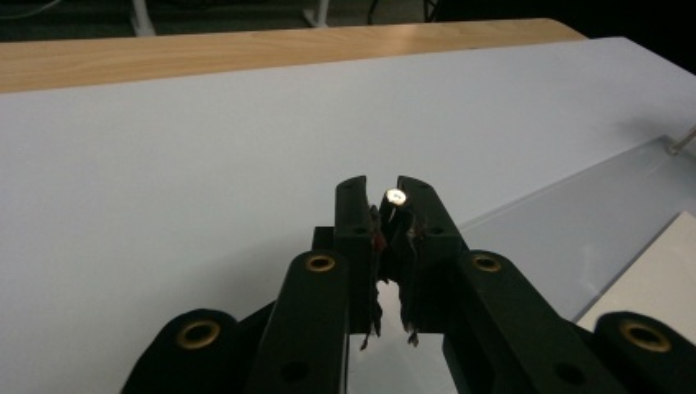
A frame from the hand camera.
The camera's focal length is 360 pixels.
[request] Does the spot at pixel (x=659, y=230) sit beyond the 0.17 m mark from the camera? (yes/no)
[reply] Yes
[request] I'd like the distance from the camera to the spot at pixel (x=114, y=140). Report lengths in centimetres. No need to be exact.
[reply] I'd estimate 17 cm.
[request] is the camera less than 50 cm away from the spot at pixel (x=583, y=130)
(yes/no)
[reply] Yes
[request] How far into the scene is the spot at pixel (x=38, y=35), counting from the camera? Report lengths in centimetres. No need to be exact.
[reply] About 124 cm from the camera.
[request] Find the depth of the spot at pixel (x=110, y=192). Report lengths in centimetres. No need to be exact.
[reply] I'd say 15 cm.
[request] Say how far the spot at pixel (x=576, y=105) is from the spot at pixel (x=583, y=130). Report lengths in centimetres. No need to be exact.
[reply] About 4 cm, straight-line.
